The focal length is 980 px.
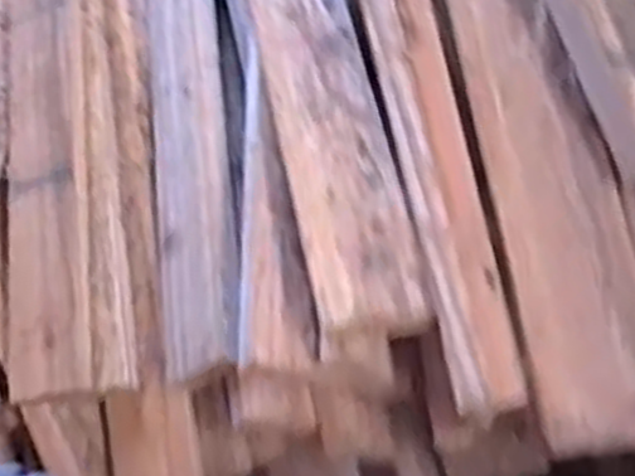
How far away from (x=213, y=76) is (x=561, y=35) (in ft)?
0.78

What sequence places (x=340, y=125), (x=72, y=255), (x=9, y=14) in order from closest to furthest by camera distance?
(x=340, y=125), (x=72, y=255), (x=9, y=14)

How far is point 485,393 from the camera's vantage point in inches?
21.97

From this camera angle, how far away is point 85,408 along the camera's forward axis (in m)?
0.70

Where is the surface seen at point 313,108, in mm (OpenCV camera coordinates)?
(-5, -82, 646)

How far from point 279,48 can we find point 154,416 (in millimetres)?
266

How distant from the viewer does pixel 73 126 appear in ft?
2.42

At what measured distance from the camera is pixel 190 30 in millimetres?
758

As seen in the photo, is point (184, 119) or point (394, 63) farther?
point (184, 119)

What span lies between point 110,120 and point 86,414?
230 mm

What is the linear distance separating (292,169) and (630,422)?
0.23 meters

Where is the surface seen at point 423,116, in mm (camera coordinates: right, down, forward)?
(59, -73, 626)

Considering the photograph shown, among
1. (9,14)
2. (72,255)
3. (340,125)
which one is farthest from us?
(9,14)

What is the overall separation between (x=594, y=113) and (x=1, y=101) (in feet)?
1.45

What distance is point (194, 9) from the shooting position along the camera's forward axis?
0.77m

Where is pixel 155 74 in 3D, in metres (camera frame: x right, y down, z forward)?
(-0.127, -0.129, 0.768)

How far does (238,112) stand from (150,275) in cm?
13.2

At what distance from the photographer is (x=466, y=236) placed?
1.950ft

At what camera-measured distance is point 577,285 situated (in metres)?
0.58

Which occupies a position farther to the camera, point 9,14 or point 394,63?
point 9,14

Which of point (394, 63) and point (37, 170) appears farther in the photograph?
point (37, 170)

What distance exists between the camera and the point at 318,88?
65.6cm

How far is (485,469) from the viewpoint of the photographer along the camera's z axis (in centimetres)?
68.7
